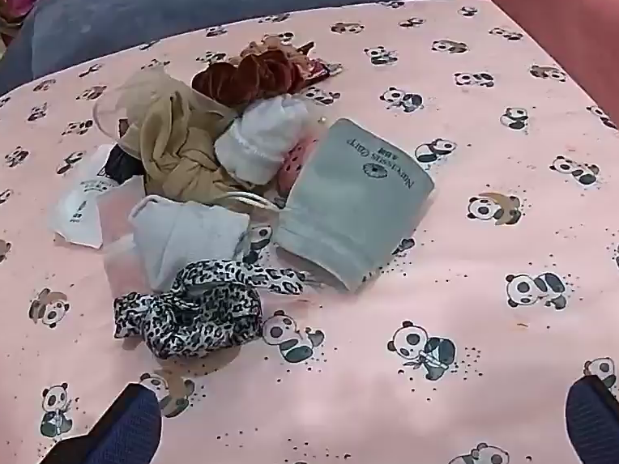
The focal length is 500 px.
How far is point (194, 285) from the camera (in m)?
0.242
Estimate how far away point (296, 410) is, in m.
0.233
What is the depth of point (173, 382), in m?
0.247
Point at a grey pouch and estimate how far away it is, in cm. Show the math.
Position in the image: (356, 198)
Opposite edges: (301, 173), (403, 238)
Span in pixels = sqrt((403 - 301)^2 + (238 - 173)^2) = 121 px
Physical span ≈ 7.1 cm
Distance from the camera = focal length * physical span / span in pixels = 500 * 7.1 / 121 = 29.3 cm
